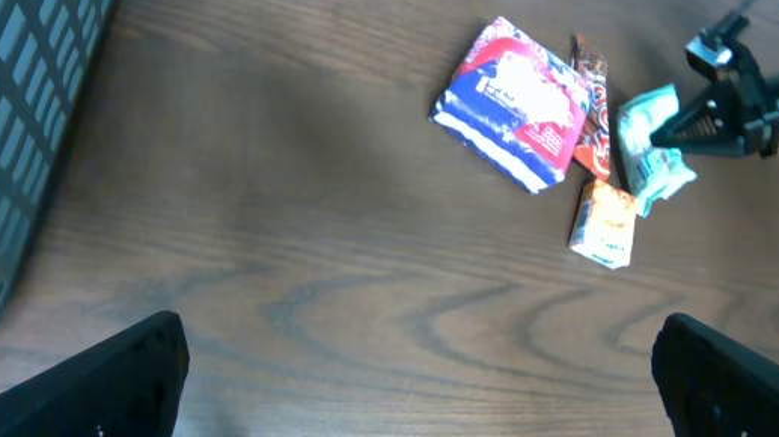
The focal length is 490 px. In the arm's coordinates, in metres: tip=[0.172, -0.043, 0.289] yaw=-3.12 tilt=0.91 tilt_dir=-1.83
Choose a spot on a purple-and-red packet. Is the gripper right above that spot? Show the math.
Purple-and-red packet: at (514, 100)
Going straight down, the gripper lands at: (272, 364)
Gap right in the image ≈ 0.189 m
Gap up in the image ≈ 0.235 m
Image right, in the arm's axes = (cos(yaw), sin(yaw)) = (cos(-3.12), sin(-3.12)) = (-1.000, -0.022)
Image up, in the arm's axes = (-sin(yaw), cos(yaw)) = (0.022, -1.000)
Move = gap right · image right + gap up · image up = 0.189 · (-1.000, -0.022) + 0.235 · (0.022, -1.000) = (-0.184, -0.239) m
Goal = tip + move = (0.172, -0.043) + (-0.184, -0.239) = (-0.012, -0.282) m
Distance to move = √((-0.184)² + (-0.239)²) = 0.302 m
Lined up (within 0.02 m)? 0.302 ≥ 0.02, so no
